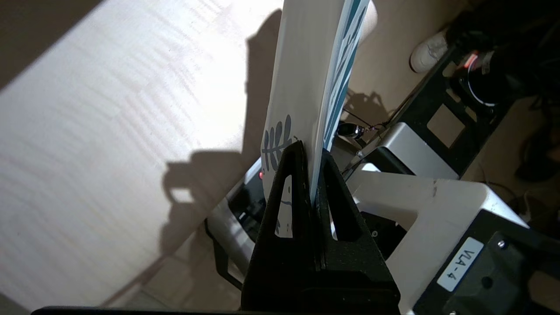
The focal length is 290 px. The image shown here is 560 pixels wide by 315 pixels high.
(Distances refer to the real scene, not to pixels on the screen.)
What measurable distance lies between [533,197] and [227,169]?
5.291 ft

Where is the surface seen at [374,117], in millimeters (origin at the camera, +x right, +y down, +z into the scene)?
(365, -175, 1129)

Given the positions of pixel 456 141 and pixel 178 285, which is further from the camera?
pixel 178 285

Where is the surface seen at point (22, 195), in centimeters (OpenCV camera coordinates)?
(-22.5, 2.9, 24.5)

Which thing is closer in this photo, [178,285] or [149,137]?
[149,137]

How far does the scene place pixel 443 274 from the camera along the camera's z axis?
19.4 centimetres

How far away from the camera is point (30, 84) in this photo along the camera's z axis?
24.4 centimetres

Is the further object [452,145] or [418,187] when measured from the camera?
[452,145]

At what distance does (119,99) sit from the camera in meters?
0.262

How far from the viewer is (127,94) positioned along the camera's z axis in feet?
0.865

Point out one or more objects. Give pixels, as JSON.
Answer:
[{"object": "bag", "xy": [302, 87]}]

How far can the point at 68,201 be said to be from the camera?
25.4cm

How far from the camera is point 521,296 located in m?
0.190

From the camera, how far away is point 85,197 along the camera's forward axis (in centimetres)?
25.7

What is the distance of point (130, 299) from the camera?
0.905 feet

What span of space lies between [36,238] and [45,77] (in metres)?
0.142

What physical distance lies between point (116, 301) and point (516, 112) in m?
1.645

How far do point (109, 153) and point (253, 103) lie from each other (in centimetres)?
14.3
